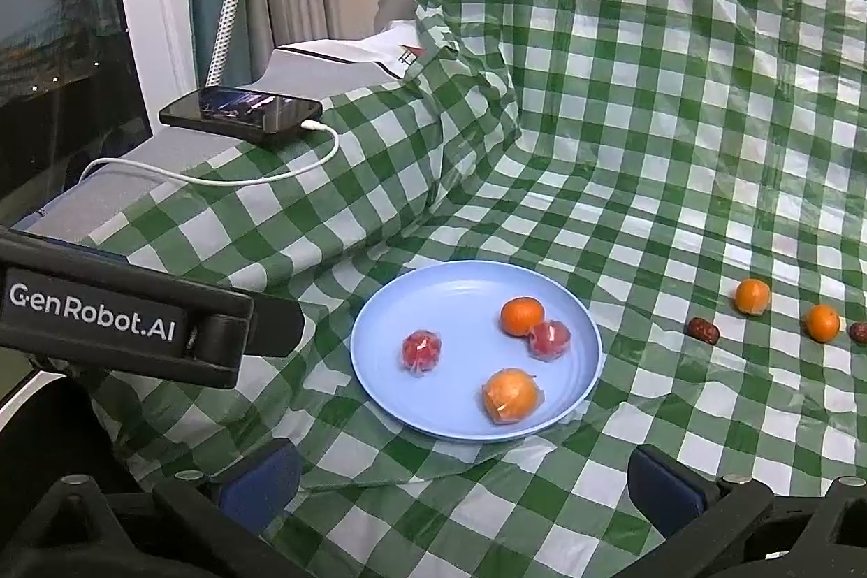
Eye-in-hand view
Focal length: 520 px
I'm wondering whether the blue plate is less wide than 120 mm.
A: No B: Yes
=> A: No
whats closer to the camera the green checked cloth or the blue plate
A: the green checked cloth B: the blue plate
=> B: the blue plate
